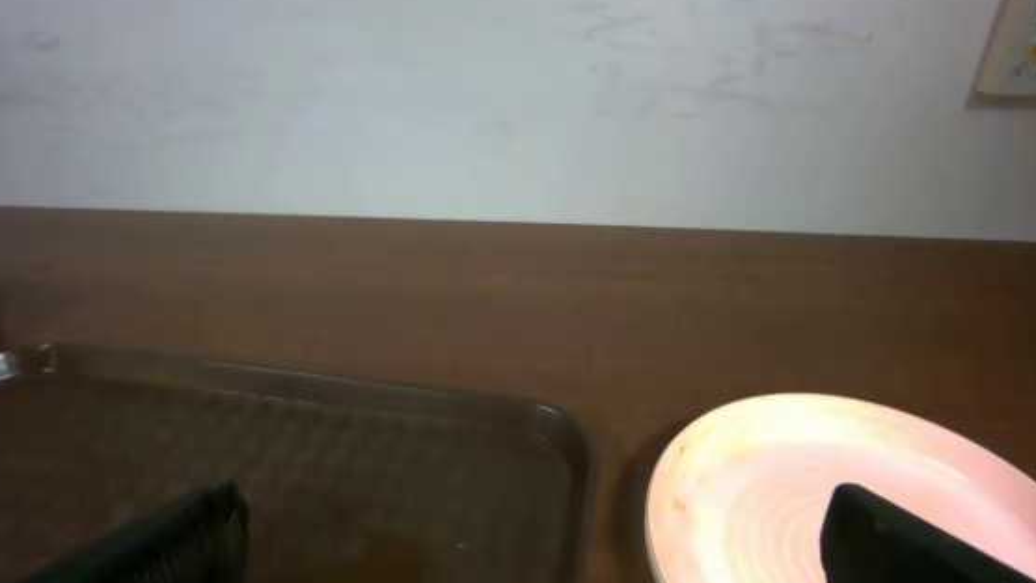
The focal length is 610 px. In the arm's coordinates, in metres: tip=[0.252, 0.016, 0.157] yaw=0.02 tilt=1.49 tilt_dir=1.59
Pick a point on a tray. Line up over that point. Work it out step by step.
Tray: at (418, 487)
Where the gripper would land: below the image
Error right in the image ~ -0.061 m
Error up in the image ~ 0.163 m
Image right, in the arm's axes = (cos(yaw), sin(yaw)) = (cos(0.02), sin(0.02)) = (1.000, 0.020)
Image up, in the arm's axes = (-sin(yaw), cos(yaw)) = (-0.020, 1.000)
Move = error right * image right + error up * image up = -0.061 * (1.000, 0.020) + 0.163 * (-0.020, 1.000) = (-0.064, 0.162) m
Goal = tip + move = (0.252, 0.016) + (-0.064, 0.162) = (0.188, 0.178) m
Length of the move = sqrt((-0.064)**2 + 0.162**2) = 0.174 m
Lined up already (within 0.02 m)? 0.174 >= 0.02, so no
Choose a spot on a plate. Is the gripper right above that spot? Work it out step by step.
Plate: at (753, 466)
Where the gripper would land: below the image
Error right in the image ~ 0.118 m
Error up in the image ~ 0.172 m
Image right, in the arm's axes = (cos(yaw), sin(yaw)) = (cos(0.02), sin(0.02)) = (1.000, 0.020)
Image up, in the arm's axes = (-sin(yaw), cos(yaw)) = (-0.020, 1.000)
Move = error right * image right + error up * image up = 0.118 * (1.000, 0.020) + 0.172 * (-0.020, 1.000) = (0.115, 0.174) m
Goal = tip + move = (0.252, 0.016) + (0.115, 0.174) = (0.367, 0.190) m
Length of the move = sqrt(0.115**2 + 0.174**2) = 0.209 m
Lined up (within 0.02 m)? 0.209 >= 0.02, so no
